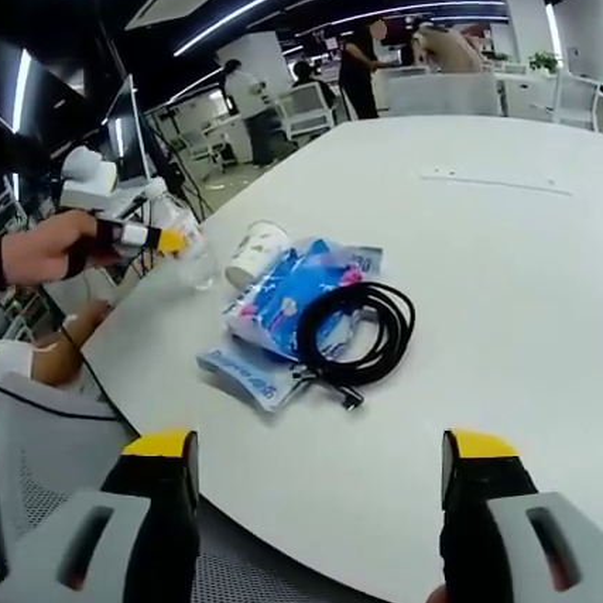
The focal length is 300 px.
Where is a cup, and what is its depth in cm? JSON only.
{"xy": [259, 250], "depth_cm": 35.9}
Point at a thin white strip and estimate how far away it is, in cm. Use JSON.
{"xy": [496, 185], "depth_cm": 41.5}
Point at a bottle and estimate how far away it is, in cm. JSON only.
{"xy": [194, 261], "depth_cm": 39.0}
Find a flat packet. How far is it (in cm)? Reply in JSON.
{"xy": [249, 380], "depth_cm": 26.0}
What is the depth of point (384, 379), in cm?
24.5
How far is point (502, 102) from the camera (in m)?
1.931
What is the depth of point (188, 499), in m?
0.073
